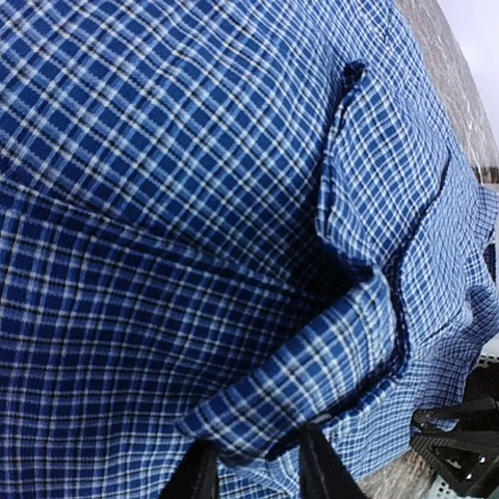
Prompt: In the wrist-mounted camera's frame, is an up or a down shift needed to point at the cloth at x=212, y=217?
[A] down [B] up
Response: B

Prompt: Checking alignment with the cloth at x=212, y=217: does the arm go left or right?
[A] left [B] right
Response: A

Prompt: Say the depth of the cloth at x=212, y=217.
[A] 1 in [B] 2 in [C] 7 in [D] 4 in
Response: D

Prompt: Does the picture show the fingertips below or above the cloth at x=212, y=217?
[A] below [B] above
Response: A

